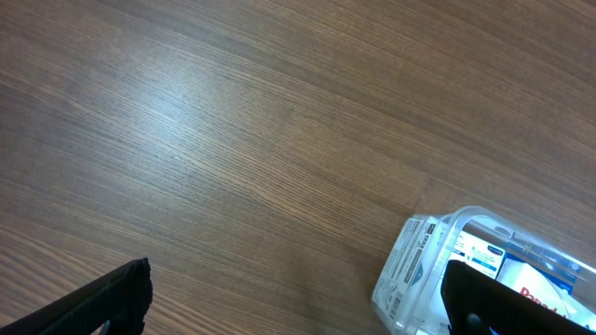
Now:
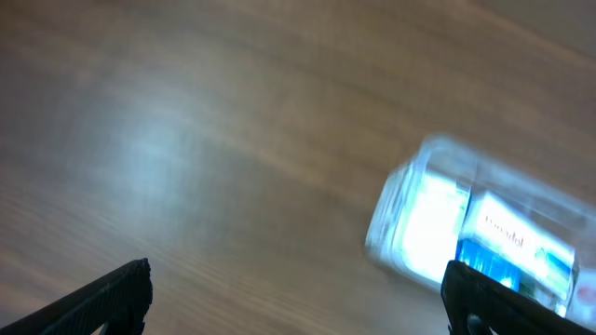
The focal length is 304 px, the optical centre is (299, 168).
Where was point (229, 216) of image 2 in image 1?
[217, 260]
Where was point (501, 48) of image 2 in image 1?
[571, 46]
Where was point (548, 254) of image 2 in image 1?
out of view
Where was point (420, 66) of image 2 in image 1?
[459, 73]
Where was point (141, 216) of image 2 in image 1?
[120, 258]
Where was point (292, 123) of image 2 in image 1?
[294, 149]
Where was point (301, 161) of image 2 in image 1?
[302, 197]
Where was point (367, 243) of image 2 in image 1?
[374, 298]
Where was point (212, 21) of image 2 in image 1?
[201, 16]
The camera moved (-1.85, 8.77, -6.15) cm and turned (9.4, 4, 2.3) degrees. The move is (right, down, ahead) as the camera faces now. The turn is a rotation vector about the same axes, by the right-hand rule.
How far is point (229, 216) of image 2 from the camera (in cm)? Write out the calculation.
Same point in image 1: (217, 260)
Lens distortion: small
Corrected for the turn = (217, 260) rotated by (-9.4, -4, -2.3) degrees = (192, 325)
Shift in y = 325 - 216 = 109 px
Pixels from centre = 325 - 168 = 157 px
Depth = (focal length * move down - pixels from centre * move ahead) / shift = (304 * 8.77 - 157 * (-6.15)) / 109 = (2666.08 - (-965.55)) / 109 = 3631.63 / 109 = 33.3 cm
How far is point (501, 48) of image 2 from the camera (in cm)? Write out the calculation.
Same point in image 1: (571, 46)
Lens distortion: small
Corrected for the turn = (571, 46) rotated by (-9.4, -4, -2.3) degrees = (519, 97)
Shift in y = 97 - 48 = 49 px
Pixels from centre = 97 - 168 = -71 px
Depth = (focal length * move down - pixels from centre * move ahead) / shift = (304 * 8.77 - (-71) * (-6.15)) / 49 = (2666.08 - 436.65) / 49 = 2229.43 / 49 = 45.5 cm
